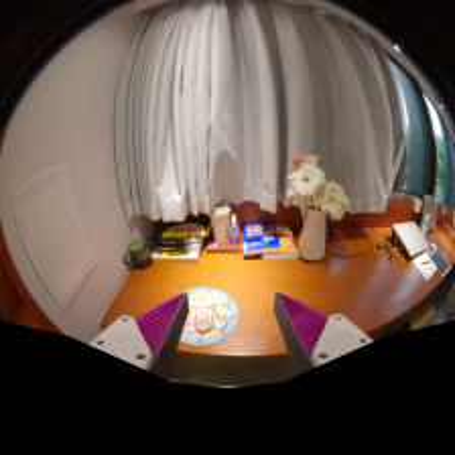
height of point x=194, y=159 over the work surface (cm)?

Approx. 39.3 cm

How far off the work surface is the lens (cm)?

Approx. 46.0 cm

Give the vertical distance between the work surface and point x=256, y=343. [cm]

Approx. 0.0 cm

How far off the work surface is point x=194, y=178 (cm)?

Approx. 32.5 cm

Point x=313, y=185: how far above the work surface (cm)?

Approx. 31.5 cm

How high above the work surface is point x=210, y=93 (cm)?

Approx. 62.6 cm

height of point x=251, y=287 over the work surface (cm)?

Approx. 0.0 cm

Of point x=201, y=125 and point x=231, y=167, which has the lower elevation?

Point x=231, y=167

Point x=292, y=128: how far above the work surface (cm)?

Approx. 48.7 cm

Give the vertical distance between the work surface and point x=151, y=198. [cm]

Approx. 28.2 cm

